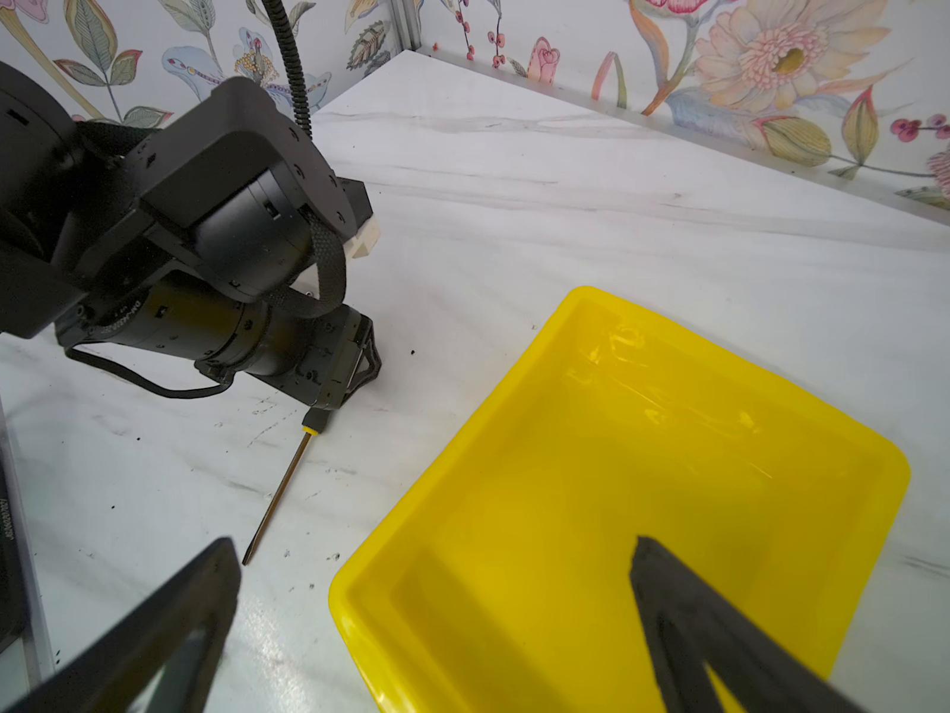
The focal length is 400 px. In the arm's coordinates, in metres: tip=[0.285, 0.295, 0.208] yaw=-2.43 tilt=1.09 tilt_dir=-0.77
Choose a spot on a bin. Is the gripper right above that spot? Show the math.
Bin: pixel (678, 494)
Spot straight below the gripper: (485, 609)
Gap right in the picture: about 0.132 m
Gap up in the picture: about 0.057 m
Picture right, in the arm's axes = (cos(yaw), sin(yaw)) = (cos(-2.43), sin(-2.43)) = (-0.757, -0.653)
Picture up, in the arm's axes = (-sin(yaw), cos(yaw)) = (0.653, -0.757)
Move = gap right * picture right + gap up * picture up = 0.132 * (-0.757, -0.653) + 0.057 * (0.653, -0.757) = (-0.063, -0.129) m
Goal = tip + move = (0.285, 0.295) + (-0.063, -0.129) = (0.222, 0.166) m
Length of the move = sqrt((-0.063)^2 + (-0.129)^2) = 0.144 m
Lined up (within 0.02 m)? 0.144 >= 0.02, so no
